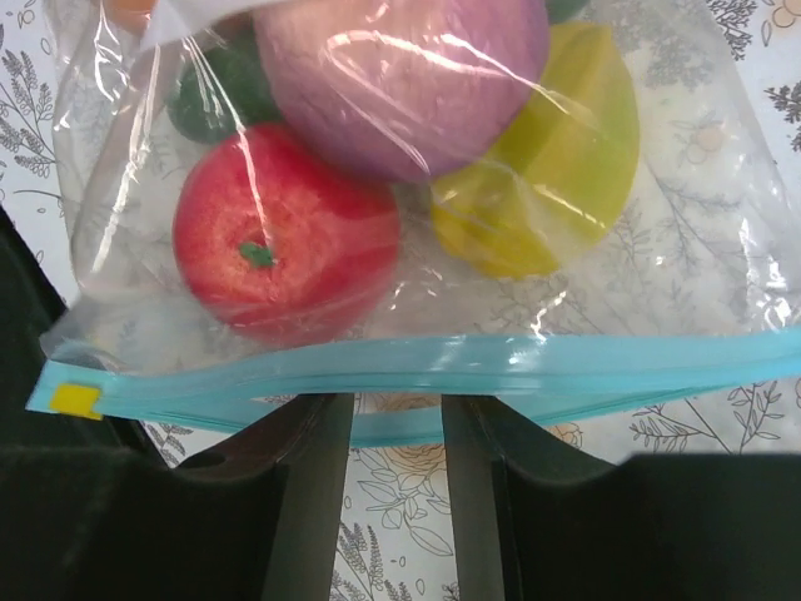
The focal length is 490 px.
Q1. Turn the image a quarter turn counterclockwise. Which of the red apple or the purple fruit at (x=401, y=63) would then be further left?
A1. the purple fruit

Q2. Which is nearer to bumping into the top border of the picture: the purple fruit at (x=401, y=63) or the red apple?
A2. the purple fruit

